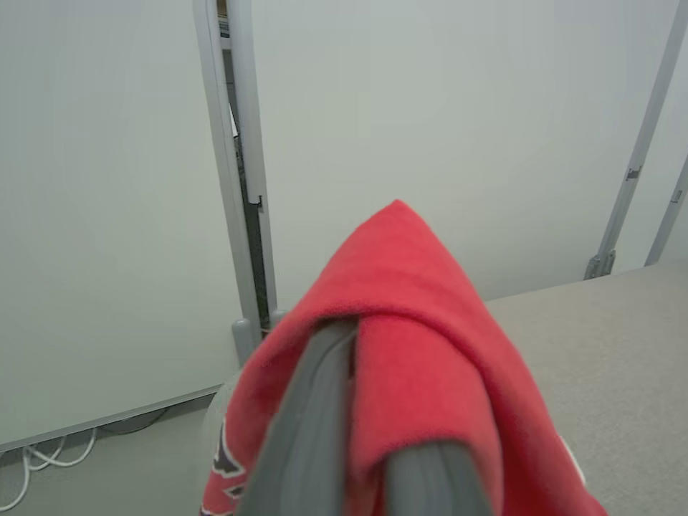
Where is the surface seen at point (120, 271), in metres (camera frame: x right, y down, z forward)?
(-0.386, 0.024, 0.626)

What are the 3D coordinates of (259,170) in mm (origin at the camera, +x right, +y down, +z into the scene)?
(-150, -154, 630)

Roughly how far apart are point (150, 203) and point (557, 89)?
861 millimetres

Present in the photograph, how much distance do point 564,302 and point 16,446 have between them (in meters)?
1.08

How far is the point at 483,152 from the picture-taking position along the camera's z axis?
2.483 ft

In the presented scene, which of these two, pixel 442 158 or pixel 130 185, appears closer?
pixel 130 185

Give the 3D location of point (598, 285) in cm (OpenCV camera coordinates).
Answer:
(49.3, 5.4, 63.5)

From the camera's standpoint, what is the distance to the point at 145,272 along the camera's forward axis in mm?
642

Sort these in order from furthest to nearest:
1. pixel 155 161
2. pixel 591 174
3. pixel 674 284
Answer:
pixel 591 174, pixel 674 284, pixel 155 161

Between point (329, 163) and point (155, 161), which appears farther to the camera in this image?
point (329, 163)

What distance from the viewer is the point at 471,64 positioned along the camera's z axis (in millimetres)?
656

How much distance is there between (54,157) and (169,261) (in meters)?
0.23

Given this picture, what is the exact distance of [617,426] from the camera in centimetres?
35.4

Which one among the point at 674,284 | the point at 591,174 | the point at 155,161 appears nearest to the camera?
the point at 155,161

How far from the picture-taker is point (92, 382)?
0.70 m

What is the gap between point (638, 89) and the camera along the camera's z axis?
81.5 cm

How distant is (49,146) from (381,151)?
1.731 ft

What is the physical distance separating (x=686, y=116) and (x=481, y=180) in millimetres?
599

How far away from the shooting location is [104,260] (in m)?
0.61

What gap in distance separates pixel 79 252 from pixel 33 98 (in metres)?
0.23

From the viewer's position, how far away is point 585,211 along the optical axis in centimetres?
96.4

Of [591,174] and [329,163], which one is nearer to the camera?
[329,163]

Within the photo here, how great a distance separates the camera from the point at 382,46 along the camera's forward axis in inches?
23.32
